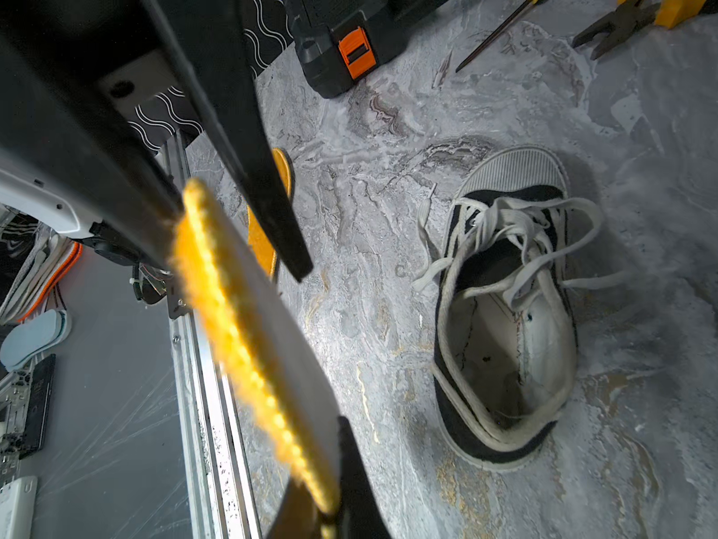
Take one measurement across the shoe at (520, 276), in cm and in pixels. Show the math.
Actual size ≈ 21.3 cm
Opposite edges: (445, 436), (567, 179)
Size in pixels = √((567 − 445)² + (436 − 179)²) = 284 px
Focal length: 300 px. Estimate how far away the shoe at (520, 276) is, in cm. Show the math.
Depth = focal length × actual size / size in pixels = 300 × 21.3 / 284 = 22.5 cm
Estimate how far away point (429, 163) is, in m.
0.335
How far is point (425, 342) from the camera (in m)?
0.281
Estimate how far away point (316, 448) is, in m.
0.064
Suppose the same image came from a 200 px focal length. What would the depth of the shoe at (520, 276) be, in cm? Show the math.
Depth = focal length × actual size / size in pixels = 200 × 21.3 / 284 = 15.0 cm
